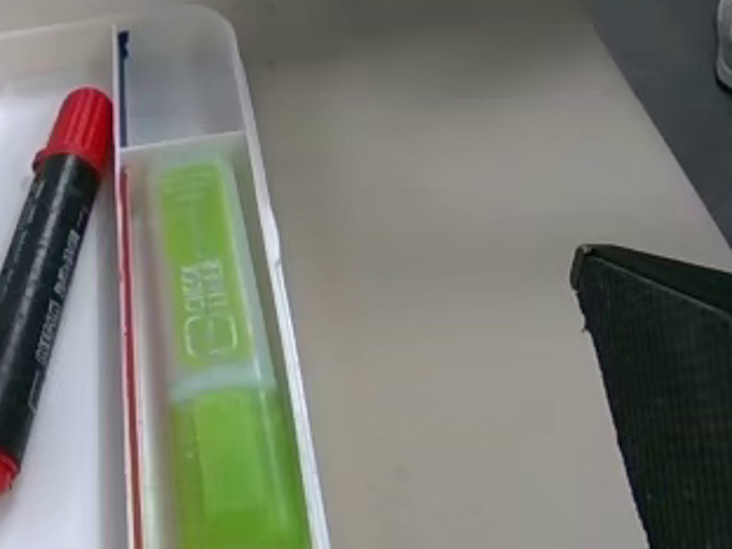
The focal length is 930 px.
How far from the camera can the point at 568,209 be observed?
0.819 feet

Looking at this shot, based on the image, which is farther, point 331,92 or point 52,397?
point 331,92

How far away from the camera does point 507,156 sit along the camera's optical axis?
0.26 meters

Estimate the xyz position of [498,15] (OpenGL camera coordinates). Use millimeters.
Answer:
(41, 82, -297)

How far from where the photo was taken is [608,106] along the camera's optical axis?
272mm

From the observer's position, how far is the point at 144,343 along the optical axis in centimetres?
21.6

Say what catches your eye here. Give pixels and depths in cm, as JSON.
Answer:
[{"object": "green marker", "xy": [226, 367], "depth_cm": 19.7}]

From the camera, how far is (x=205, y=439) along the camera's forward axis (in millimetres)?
186

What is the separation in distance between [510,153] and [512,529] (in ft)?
0.35

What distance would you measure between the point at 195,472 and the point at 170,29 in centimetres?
15.7

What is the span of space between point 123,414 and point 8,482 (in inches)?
1.19

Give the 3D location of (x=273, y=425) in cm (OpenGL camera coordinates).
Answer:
(-1.9, -3.1, -19.1)

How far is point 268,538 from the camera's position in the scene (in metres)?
0.18

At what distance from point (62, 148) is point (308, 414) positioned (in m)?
0.10

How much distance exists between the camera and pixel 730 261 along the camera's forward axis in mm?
239

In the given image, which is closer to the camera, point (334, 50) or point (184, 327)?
point (184, 327)

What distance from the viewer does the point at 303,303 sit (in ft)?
0.76
